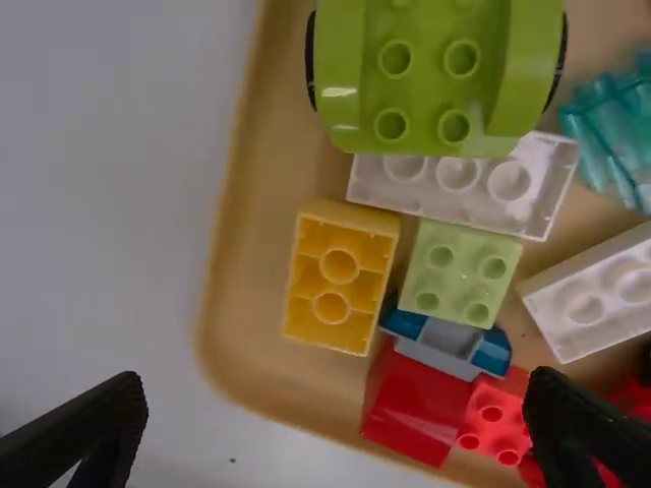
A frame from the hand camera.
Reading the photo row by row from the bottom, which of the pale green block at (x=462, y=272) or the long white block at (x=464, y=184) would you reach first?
The pale green block
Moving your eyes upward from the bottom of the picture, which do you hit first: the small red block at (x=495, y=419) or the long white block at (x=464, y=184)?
The small red block
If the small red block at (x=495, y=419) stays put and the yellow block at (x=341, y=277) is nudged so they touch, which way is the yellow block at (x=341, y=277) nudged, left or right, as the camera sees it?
Right
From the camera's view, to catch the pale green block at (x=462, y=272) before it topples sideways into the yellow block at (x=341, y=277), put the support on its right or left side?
Left
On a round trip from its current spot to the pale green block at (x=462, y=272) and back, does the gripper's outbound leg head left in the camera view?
No
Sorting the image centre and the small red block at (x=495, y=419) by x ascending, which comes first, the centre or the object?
The centre
